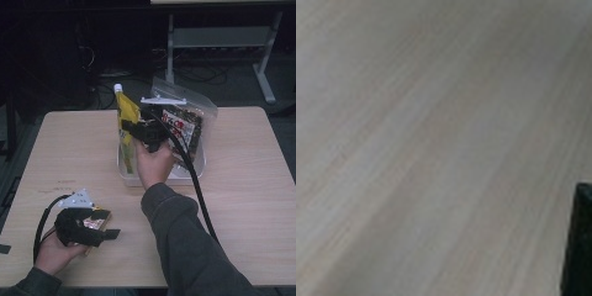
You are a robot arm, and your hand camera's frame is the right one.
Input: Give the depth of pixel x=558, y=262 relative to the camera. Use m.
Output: 0.194 meters
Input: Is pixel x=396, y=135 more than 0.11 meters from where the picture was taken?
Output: Yes
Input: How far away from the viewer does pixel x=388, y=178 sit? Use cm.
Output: 18.6 centimeters
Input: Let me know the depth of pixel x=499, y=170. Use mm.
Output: 206 millimeters
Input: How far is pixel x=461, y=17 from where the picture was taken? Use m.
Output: 0.245 meters
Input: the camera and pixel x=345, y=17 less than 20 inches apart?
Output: Yes
